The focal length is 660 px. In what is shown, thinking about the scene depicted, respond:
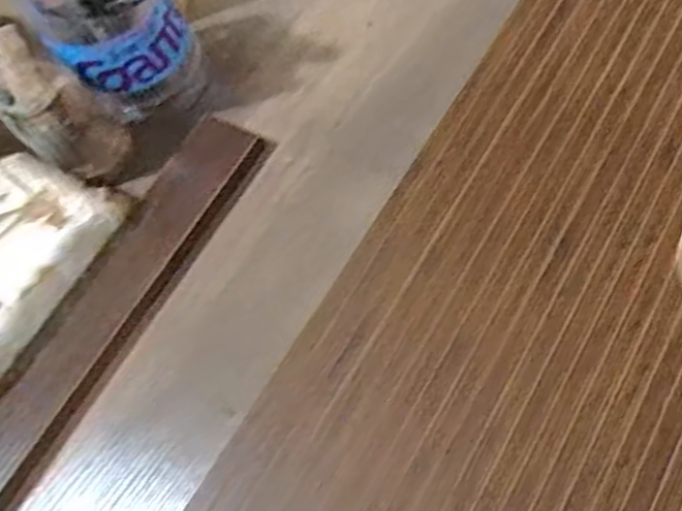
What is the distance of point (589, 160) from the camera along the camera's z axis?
0.45 m

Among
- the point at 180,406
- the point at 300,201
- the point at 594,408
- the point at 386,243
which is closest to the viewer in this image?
the point at 594,408

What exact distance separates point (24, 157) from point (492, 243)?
1.276 feet

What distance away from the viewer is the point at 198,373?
0.53 m

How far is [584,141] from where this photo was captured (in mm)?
460

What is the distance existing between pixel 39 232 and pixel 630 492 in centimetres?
46.0

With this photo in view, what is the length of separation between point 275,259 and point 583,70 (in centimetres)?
28.5

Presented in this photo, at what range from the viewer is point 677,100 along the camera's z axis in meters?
0.46

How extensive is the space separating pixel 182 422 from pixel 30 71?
0.28 m

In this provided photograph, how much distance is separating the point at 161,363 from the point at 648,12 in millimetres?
468

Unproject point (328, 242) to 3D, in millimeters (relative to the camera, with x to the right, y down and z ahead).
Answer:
(-8, -10, 550)

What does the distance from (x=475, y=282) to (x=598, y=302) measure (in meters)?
0.08

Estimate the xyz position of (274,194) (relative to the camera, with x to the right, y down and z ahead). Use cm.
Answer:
(-5.1, -5.0, 58.1)

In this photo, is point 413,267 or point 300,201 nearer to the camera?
point 413,267

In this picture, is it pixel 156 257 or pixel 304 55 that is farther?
pixel 304 55

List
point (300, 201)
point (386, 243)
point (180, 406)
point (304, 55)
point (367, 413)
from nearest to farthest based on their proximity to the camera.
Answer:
point (367, 413) < point (386, 243) < point (180, 406) < point (300, 201) < point (304, 55)

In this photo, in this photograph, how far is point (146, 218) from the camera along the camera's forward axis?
597 mm

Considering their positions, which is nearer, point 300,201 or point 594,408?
point 594,408

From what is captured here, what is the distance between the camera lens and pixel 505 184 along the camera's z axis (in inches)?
18.18

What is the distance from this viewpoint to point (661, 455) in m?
0.36

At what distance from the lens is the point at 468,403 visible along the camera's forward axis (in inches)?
15.91

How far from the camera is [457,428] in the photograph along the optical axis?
0.40m

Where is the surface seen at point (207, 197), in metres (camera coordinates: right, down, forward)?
(-0.106, -0.047, 0.596)
